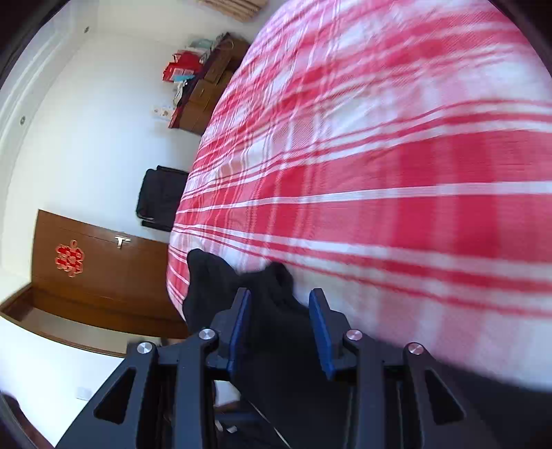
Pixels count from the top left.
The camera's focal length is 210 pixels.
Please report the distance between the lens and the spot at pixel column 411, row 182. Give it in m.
0.102 meters
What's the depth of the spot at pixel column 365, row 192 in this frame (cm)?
12.8 centimeters
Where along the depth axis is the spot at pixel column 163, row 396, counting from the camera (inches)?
2.1 inches
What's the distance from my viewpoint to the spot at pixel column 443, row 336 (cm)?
7.0 centimeters
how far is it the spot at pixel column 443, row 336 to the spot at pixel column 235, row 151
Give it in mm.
359 millimeters
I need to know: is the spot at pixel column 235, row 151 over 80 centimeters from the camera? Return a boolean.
false
